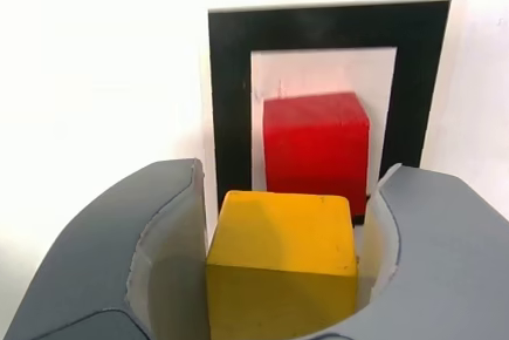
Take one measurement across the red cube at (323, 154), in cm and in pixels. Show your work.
Real size: about 3.9 cm
Edges: (265, 154), (368, 154)
Size in the image = 368 - 265 = 103 px
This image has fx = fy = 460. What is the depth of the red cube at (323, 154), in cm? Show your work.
Distance = focal length * real size / size in the image = 460 * 3.9 / 103 = 17.4 cm
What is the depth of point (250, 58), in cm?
20.1
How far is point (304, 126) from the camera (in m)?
0.17
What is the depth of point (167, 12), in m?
0.20
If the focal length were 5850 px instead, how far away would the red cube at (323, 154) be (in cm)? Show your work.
Distance = focal length * real size / size in the image = 5850 * 3.9 / 103 = 221.5 cm
